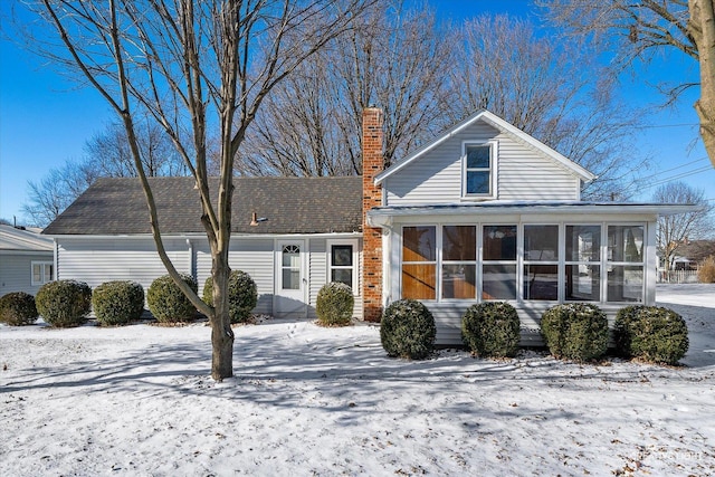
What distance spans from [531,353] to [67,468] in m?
7.08

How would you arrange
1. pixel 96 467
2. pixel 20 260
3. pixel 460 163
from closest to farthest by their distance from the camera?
1. pixel 96 467
2. pixel 460 163
3. pixel 20 260

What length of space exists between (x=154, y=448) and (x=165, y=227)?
29.4 ft

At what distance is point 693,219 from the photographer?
39.2 m

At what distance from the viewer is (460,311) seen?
7.70m

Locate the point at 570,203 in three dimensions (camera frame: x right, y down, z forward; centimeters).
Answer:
(409, -66, 736)

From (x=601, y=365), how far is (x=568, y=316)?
3.13 ft

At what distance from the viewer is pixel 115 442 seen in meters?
3.79

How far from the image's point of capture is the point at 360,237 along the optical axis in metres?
11.0

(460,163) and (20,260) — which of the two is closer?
(460,163)

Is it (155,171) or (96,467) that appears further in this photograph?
(155,171)

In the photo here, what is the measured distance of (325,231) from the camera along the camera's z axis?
11.0m

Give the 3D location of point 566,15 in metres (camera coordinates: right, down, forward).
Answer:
(5.17, -5.52, 9.46)

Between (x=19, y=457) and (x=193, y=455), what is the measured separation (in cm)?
158

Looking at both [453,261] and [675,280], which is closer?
[453,261]

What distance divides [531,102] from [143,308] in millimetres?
19252

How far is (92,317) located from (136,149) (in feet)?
29.2

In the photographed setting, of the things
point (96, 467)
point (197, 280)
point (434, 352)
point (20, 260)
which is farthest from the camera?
point (20, 260)

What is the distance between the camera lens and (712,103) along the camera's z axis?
5816mm

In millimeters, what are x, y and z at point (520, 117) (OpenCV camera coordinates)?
(8213, -6096, 19359)

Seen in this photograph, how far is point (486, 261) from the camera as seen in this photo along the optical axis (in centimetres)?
778

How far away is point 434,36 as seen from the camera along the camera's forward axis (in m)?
18.4

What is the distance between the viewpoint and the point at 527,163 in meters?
9.48
